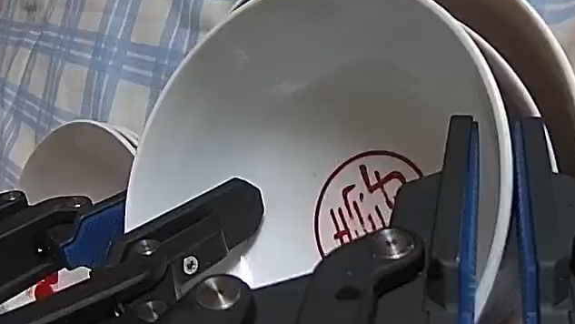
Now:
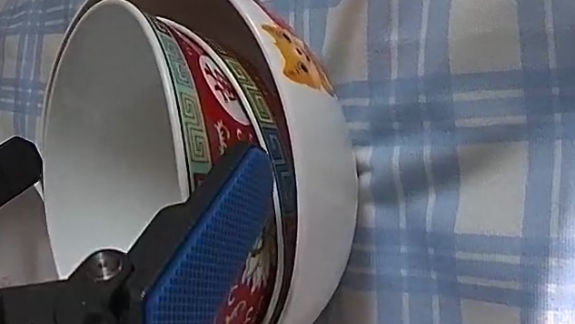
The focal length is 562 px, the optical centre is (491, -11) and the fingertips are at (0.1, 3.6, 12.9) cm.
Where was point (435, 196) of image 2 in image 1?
out of view
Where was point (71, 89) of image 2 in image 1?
[248, 55]
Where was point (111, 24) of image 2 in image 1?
out of view
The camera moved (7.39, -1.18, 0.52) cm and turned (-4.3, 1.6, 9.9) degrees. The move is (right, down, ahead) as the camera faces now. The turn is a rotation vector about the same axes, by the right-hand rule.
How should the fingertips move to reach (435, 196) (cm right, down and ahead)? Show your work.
In image 1: out of view, so can't triangulate
Depth ≈ 16.3 cm
Right of the camera ≈ -1.7 cm
Down from the camera ≈ 6.3 cm
From the fingertips = (right, down, depth) - fingertips = (-1.7, 6.3, 16.3) - (0.1, 3.6, 12.9) = (-1.8, 2.7, 3.4) cm
Is that point where the fingertips would close? no
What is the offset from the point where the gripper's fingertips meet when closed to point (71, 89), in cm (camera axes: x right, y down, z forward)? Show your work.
In image 1: (248, 55)
Lens distortion: too large to triangulate
Depth ≈ 15.4 cm
Right of the camera ≈ -14.8 cm
Down from the camera ≈ 3.5 cm
From the fingertips = (right, down, depth) - fingertips = (-14.8, 3.5, 15.4) - (0.1, 3.6, 12.9) = (-14.9, -0.1, 2.5) cm
Is that point where the fingertips would close? no
